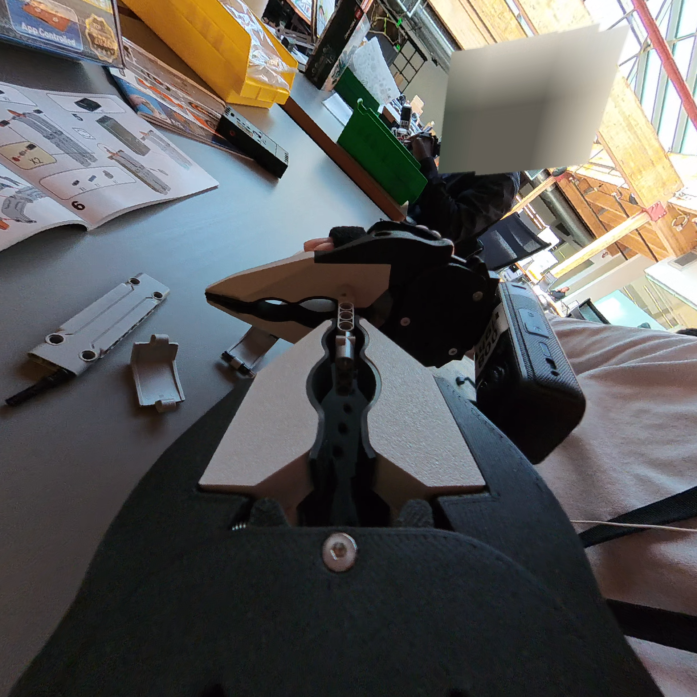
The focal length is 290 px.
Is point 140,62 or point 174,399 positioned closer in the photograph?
point 174,399

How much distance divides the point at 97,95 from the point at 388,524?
482mm

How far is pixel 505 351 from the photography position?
0.132 metres

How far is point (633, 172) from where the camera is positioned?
4732 mm

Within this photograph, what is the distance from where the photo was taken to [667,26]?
430.0 cm

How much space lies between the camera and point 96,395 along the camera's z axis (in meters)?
0.160

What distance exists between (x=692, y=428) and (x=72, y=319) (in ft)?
1.428

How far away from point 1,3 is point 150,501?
1.255ft

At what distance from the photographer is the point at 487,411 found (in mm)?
128

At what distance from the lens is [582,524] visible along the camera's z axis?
213 mm

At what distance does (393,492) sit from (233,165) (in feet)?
1.534

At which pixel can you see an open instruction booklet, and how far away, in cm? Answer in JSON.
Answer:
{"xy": [75, 158], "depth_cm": 22.6}

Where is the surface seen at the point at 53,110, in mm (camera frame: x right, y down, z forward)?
(-245, -198, 243)

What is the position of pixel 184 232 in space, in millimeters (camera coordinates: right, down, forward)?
(-151, -107, 271)

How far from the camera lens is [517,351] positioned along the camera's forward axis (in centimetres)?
12.2

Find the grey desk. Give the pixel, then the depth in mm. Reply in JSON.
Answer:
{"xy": [233, 233], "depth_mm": 319}

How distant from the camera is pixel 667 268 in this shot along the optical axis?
16.033 feet

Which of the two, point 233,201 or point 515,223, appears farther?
point 515,223

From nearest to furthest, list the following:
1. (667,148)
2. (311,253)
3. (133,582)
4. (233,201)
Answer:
(133,582) < (311,253) < (233,201) < (667,148)
